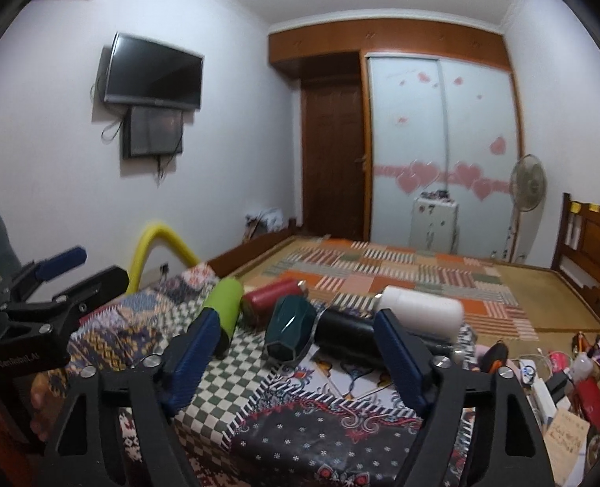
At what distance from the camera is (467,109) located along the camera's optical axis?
1532 millimetres

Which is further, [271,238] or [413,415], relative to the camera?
[271,238]

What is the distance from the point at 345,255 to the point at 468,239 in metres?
1.41

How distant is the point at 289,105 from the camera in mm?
2688

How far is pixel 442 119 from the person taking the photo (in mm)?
1674

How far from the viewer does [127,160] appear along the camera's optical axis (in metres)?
1.02

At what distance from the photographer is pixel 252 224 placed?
2.12 metres

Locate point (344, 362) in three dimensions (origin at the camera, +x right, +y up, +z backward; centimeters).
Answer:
(6.3, -16.5, -30.6)

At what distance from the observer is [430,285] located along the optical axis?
91.0cm

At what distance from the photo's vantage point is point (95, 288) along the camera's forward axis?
9.5cm

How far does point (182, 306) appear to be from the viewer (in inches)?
19.14

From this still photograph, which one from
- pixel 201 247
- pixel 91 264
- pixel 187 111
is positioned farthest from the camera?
pixel 201 247

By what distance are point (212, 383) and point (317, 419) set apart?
14.2 centimetres

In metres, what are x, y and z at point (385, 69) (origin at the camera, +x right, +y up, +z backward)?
(0.796, 1.620, -1.737)

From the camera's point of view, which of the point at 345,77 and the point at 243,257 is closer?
the point at 243,257

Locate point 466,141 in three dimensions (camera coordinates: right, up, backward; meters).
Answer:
(1.460, 0.904, -1.634)

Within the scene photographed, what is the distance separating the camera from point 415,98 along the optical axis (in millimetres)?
1720

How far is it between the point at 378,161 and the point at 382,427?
7.114 ft

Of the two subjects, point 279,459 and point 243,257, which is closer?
point 279,459

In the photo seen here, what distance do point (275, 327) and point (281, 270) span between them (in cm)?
80.5

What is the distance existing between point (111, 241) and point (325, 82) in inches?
110.77

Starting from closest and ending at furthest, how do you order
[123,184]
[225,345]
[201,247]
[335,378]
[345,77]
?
[335,378] < [225,345] < [123,184] < [201,247] < [345,77]

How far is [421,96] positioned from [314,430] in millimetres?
2382
